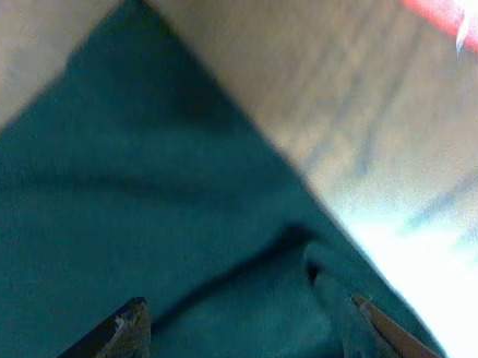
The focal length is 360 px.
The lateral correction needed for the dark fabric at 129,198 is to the left.
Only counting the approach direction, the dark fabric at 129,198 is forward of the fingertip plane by 0.106 meters.
